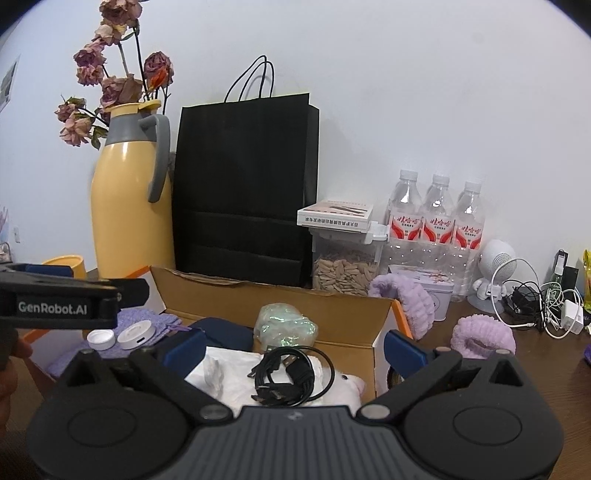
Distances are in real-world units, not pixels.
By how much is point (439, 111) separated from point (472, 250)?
26.3cm

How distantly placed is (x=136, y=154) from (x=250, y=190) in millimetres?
191

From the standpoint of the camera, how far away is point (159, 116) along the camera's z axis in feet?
0.960

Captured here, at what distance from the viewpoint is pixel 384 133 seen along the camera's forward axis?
44.3 centimetres

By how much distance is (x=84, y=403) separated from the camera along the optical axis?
46mm

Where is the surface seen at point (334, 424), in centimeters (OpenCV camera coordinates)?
(0.8, 3.4, 5.2)

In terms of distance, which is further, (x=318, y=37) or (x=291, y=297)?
(x=318, y=37)

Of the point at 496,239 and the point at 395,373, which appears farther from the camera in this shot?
the point at 496,239

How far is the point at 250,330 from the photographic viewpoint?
1.005ft

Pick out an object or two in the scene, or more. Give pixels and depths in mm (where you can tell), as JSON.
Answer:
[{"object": "seed jar", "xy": [342, 258], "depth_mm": 407}, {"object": "coiled black cable", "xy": [288, 371]}, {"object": "white plush toy", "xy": [236, 376], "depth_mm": 177}]

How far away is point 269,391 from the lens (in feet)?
0.535

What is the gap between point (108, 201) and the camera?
31.6 centimetres

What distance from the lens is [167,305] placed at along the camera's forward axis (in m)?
0.356

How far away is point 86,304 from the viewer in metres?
0.092

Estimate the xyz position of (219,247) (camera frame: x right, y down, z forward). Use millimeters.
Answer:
(-134, -33, 467)

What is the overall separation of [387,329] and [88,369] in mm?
276

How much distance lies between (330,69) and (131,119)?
1.195 feet

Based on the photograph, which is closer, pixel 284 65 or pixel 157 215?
pixel 157 215
